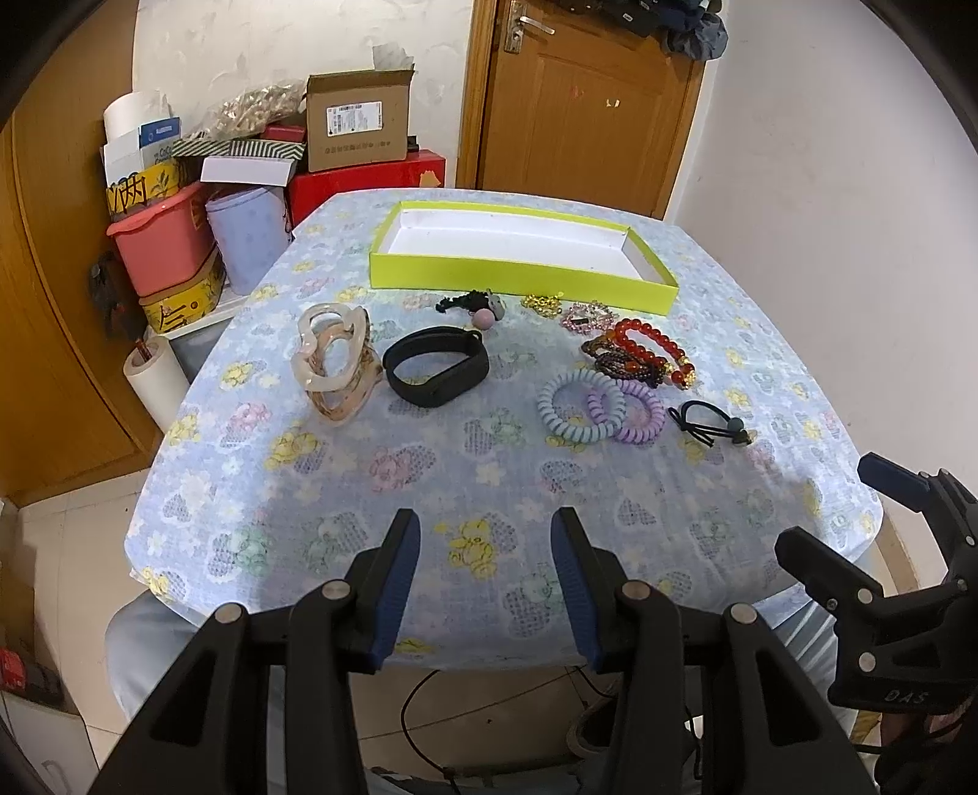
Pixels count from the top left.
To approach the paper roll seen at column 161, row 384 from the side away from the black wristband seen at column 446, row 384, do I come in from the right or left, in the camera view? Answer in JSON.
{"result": "left"}

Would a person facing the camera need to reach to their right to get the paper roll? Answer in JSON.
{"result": "yes"}

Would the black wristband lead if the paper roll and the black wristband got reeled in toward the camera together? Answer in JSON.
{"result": "yes"}

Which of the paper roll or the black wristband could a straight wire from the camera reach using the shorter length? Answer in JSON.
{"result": "the black wristband"}

